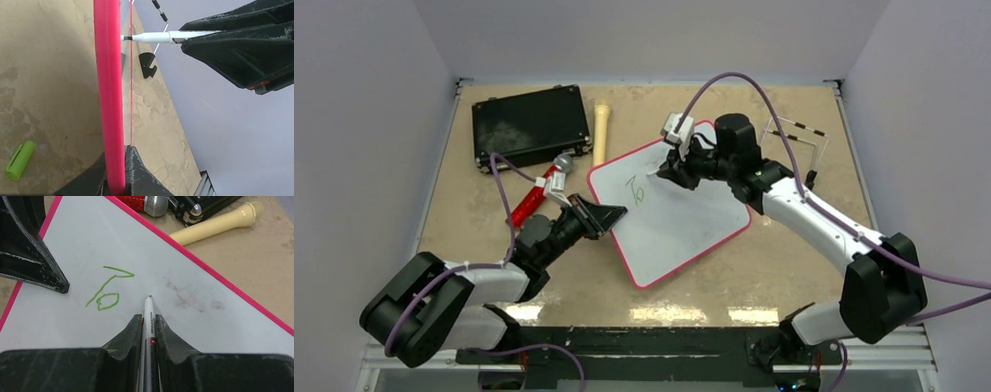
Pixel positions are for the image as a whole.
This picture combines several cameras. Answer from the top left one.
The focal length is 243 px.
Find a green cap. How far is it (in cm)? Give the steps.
Location: (20, 160)
Edge pixels: (10, 178), (29, 140)
Apparent span = √((29 − 10)² + (178 − 140)²) = 42 px
True span ≈ 4.2 cm
Depth = focal length × true span / apparent span = 243 × 4.2 / 42 = 24.3 cm
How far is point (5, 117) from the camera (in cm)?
24.6
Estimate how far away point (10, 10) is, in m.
0.30
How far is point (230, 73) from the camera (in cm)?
21.5
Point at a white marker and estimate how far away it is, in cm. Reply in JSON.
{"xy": [150, 37], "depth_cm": 18.4}
